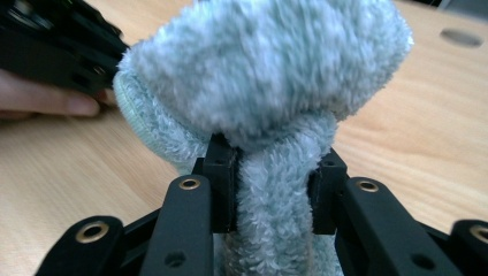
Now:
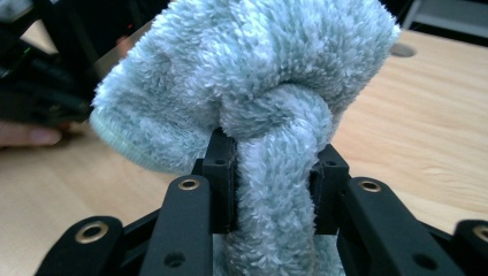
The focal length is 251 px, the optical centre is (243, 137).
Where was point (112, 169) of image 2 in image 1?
hidden
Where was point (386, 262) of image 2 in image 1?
on the gripper
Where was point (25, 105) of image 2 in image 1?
[67, 66]
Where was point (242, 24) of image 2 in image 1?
moved
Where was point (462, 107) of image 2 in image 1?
out of view
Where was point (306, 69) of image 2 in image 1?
moved
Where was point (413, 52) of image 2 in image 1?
[479, 41]
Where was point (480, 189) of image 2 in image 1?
out of view
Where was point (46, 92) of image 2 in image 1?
[91, 52]
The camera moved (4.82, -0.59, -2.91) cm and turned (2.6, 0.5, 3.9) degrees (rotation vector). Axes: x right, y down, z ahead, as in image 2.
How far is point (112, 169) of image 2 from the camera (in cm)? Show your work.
In image 1: hidden, so can't triangulate
Depth by eye ≈ 21.6 cm
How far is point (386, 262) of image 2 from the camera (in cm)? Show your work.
In image 1: it moves with the camera, so can't triangulate
Depth by eye ≈ 5.0 cm
